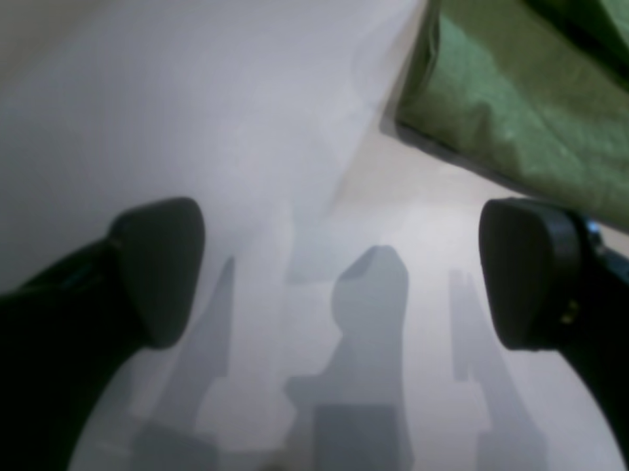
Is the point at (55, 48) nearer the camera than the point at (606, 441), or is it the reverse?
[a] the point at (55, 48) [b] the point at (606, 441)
b
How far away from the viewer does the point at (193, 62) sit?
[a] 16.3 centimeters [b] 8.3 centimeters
a
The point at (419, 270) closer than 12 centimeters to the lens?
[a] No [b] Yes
a
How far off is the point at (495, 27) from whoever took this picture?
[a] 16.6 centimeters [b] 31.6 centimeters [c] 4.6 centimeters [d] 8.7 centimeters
a
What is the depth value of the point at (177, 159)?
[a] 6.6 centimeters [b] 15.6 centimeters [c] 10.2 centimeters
b
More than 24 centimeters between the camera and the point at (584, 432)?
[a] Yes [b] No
b
